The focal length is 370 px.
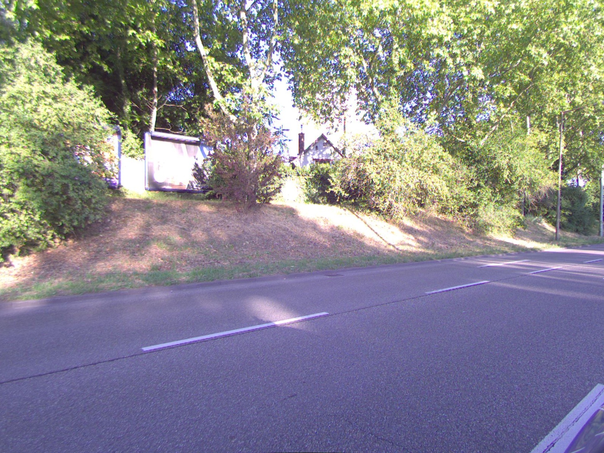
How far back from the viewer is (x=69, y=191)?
30.6 ft

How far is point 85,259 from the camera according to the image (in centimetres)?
1021

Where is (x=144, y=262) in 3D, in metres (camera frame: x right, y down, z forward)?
(-4.41, 0.98, 10.65)

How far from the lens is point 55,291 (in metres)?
7.42

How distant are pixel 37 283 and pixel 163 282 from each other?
239 cm

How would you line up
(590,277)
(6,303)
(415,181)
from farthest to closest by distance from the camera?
(415,181) → (590,277) → (6,303)

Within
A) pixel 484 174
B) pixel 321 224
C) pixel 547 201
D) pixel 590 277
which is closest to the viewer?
pixel 590 277

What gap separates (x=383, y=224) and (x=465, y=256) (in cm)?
480

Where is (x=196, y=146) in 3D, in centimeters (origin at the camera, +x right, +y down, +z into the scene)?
(-577, -423, 2063)

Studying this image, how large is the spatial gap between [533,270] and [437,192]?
713 cm

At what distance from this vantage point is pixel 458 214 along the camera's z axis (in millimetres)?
26016

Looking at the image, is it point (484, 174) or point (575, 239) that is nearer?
point (484, 174)

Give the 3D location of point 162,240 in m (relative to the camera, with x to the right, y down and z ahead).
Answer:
(-4.56, 0.44, 12.37)

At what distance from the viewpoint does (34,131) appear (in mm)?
9066

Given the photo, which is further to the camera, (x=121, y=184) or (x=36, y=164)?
(x=121, y=184)

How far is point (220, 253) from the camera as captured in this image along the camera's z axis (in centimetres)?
1247

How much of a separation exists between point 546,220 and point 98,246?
132 ft

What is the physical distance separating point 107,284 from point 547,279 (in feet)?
36.1

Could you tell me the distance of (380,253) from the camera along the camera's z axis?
15.3 m

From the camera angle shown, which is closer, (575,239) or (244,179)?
(244,179)

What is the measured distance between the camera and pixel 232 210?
51.9 feet

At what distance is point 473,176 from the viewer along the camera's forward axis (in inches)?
1060

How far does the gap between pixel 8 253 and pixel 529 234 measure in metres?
31.6
